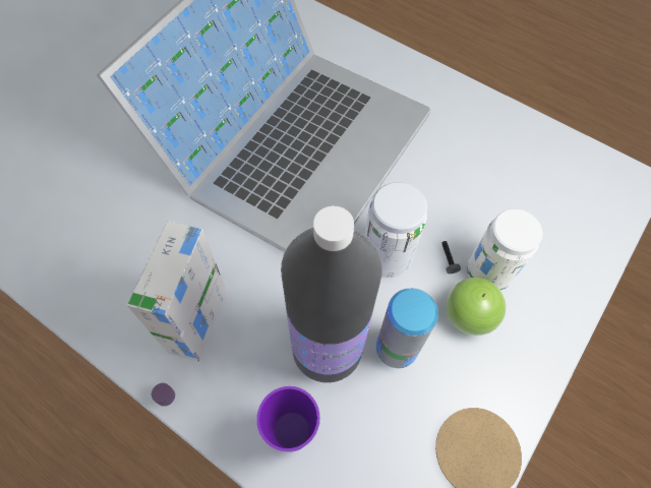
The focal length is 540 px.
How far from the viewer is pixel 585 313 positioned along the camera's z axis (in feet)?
2.295

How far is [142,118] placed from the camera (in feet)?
2.210

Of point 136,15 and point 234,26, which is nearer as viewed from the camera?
point 234,26

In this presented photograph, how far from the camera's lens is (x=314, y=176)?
78.0cm

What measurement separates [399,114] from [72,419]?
1.162 metres

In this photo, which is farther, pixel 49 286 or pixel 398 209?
pixel 49 286

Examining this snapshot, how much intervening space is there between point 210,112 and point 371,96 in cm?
26.0

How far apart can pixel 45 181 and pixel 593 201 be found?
796 mm

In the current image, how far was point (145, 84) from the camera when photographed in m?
0.665

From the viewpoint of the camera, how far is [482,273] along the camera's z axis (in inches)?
26.66

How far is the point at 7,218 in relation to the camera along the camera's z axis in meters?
0.756

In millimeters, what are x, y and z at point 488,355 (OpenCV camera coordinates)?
(204, 139, 672)

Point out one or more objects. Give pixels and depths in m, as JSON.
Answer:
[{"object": "coaster", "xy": [478, 449], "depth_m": 0.616}, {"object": "cylinder", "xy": [163, 394], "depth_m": 0.625}, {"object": "jar", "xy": [506, 247], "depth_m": 0.609}, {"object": "box", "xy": [179, 291], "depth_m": 0.540}]

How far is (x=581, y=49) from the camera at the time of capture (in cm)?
206.1

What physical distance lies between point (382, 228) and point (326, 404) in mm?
220

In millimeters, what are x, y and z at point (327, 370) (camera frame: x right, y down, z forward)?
(2, 142, 603)

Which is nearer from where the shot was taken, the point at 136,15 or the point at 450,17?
the point at 136,15

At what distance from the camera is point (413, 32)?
2093 mm
